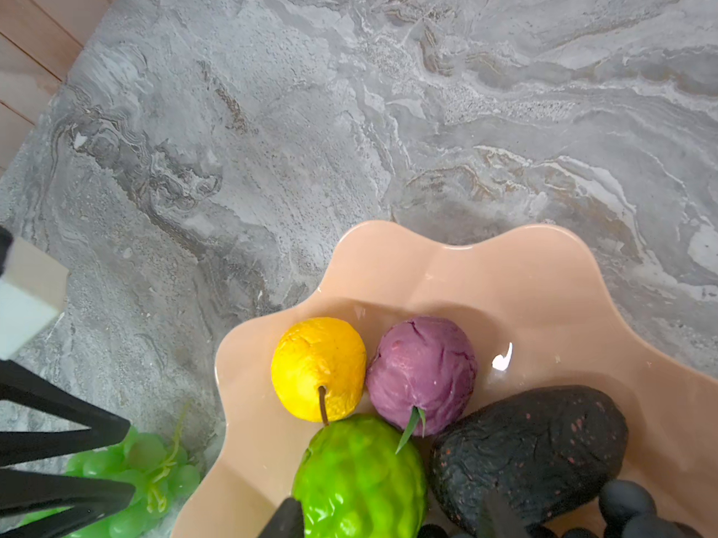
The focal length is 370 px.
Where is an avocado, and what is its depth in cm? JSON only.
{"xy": [530, 445], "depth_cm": 15.3}
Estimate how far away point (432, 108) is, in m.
0.285
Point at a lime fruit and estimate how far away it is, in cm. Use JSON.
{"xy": [359, 496], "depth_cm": 15.4}
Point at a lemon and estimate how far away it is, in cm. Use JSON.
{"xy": [319, 365], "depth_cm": 16.5}
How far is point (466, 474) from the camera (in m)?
0.162
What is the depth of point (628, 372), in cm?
16.3
